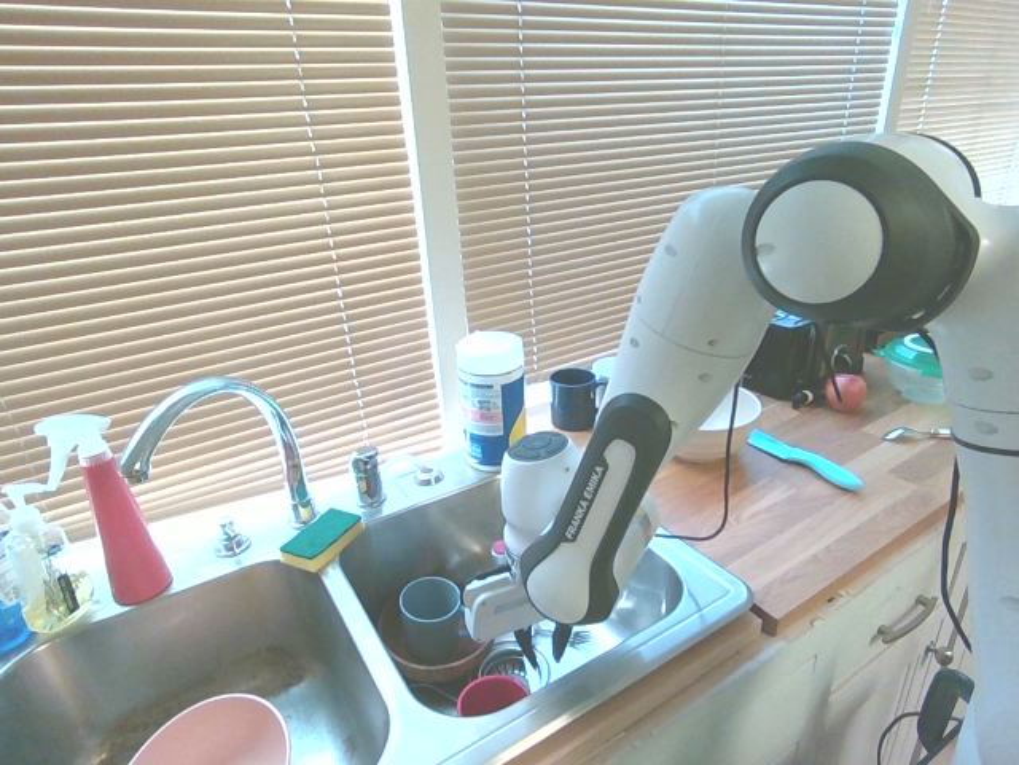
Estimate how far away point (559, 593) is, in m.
0.578
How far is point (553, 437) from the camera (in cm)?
69.3
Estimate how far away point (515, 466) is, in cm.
67.3
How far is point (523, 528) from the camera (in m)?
0.692
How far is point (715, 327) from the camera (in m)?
0.483
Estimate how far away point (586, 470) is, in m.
0.541
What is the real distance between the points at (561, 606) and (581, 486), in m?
0.123
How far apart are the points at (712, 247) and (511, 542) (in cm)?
40.7
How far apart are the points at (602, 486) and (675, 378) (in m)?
0.112
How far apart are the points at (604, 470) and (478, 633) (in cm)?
33.2
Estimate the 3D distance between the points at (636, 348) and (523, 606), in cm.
38.9
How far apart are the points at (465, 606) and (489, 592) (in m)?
0.037
